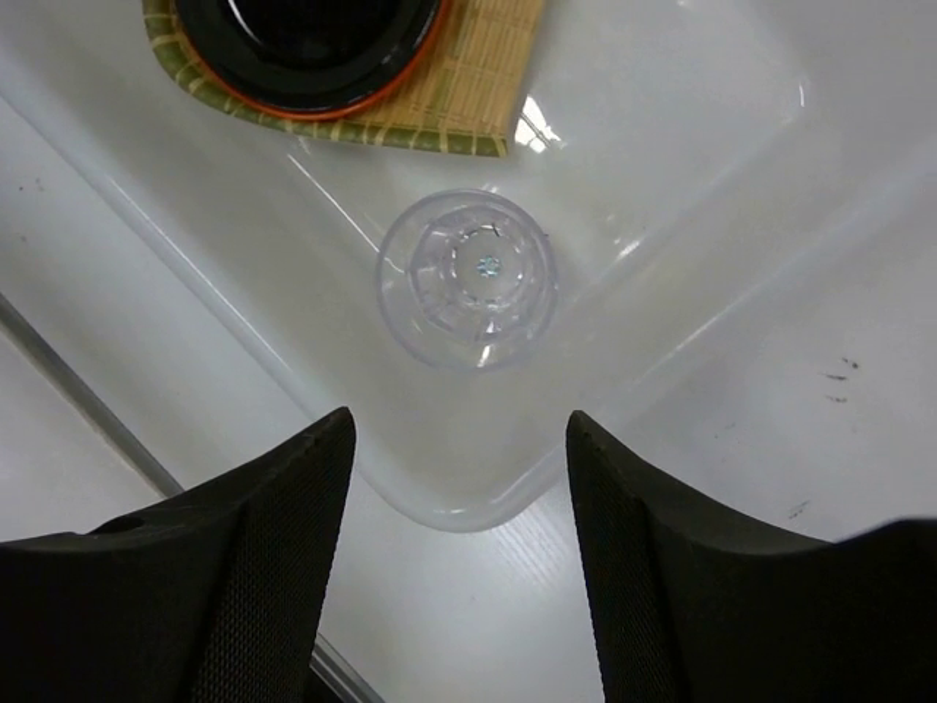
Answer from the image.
Q: Must the end effector translate rightward to align with the black plate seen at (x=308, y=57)? Answer in JSON.
A: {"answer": false}
Q: Along the gripper's forward direction, how far do the fingertips have left to the black plate (metres)? Answer in JSON.
A: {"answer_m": 0.219}
